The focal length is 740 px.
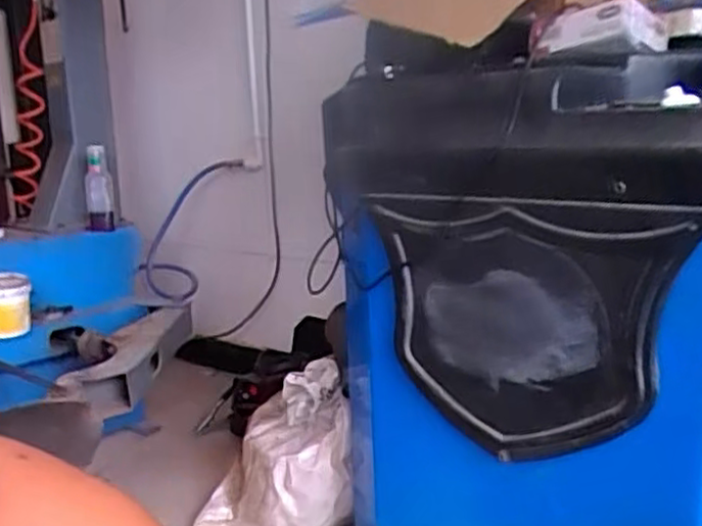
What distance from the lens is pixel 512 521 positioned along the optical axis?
0.994 metres

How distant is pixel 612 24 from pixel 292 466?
88.4 cm

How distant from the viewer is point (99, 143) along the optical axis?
174.4cm

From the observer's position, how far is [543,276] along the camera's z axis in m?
0.874

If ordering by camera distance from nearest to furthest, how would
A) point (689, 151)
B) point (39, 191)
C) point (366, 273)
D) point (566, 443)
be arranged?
point (689, 151), point (566, 443), point (366, 273), point (39, 191)

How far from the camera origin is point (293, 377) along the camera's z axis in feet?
4.397

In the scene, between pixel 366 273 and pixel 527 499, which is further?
pixel 366 273

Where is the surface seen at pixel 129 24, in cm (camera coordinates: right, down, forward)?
(-56.5, -60.8, 191.8)

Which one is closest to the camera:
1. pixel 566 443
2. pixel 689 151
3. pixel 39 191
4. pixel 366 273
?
pixel 689 151

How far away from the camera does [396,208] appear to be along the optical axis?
1011mm

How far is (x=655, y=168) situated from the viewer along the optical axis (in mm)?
818

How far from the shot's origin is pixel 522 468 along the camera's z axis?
0.939 m

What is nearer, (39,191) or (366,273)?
(366,273)

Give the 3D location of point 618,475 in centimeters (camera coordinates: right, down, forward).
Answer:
(31.6, 25.1, 86.1)

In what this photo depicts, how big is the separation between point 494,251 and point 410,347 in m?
0.196

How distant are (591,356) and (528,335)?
0.077 m

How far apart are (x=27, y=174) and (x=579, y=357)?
1618mm

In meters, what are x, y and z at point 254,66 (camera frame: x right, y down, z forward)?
(-0.221, -0.449, 1.726)

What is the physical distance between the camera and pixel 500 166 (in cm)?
91.1

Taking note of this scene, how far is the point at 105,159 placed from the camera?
1.765 metres

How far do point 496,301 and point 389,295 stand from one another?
0.193m

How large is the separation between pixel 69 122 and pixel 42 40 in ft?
0.696

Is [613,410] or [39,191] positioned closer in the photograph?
[613,410]
